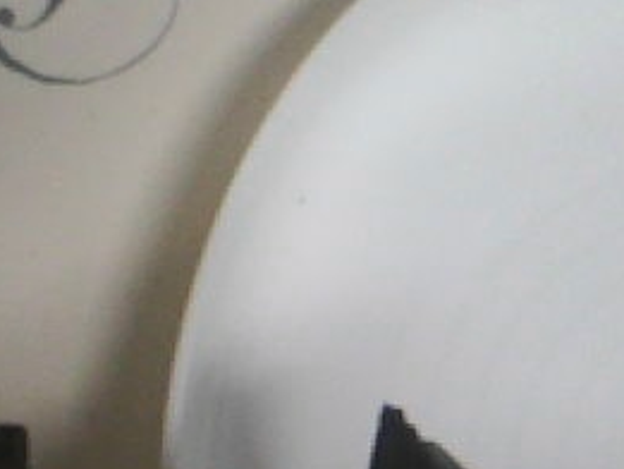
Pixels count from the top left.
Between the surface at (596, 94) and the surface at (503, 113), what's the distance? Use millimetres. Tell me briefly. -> As the crow flies, the surface at (596, 94) to the surface at (503, 113) is 17 millimetres.
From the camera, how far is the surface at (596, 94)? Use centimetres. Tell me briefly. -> Measured from the camera, the surface at (596, 94) is 18.0 centimetres away.
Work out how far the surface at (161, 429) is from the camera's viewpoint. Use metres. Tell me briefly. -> Along the camera's viewing axis, the surface at (161, 429) is 0.146 metres out.
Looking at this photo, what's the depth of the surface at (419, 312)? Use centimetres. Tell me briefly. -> The surface at (419, 312) appears at a camera distance of 16.2 centimetres.
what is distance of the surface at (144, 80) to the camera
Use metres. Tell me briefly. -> The estimated depth of the surface at (144, 80) from the camera is 0.154 metres.
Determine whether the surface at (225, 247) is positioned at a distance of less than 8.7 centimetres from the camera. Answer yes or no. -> no
